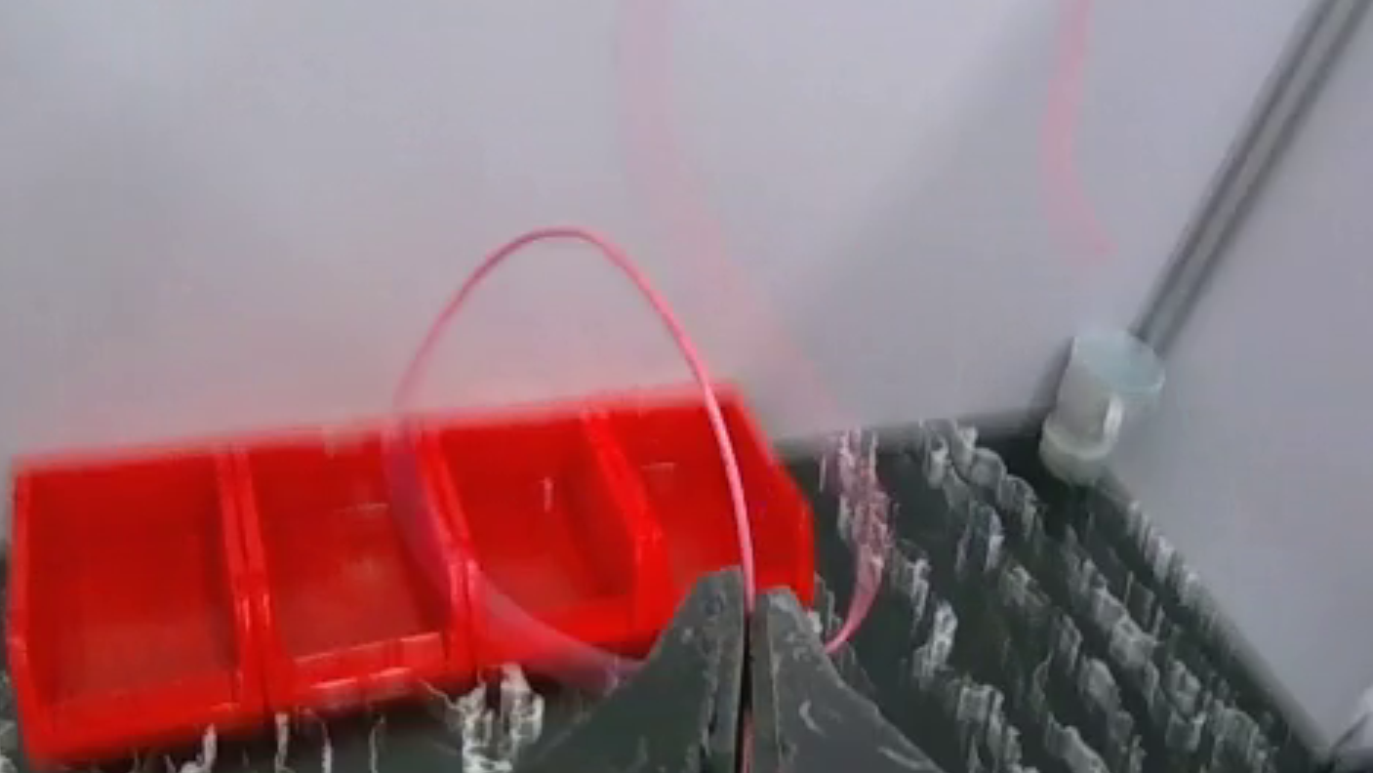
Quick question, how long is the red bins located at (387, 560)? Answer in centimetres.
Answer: 47.3 centimetres.
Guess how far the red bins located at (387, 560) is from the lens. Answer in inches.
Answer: 31.2 inches.
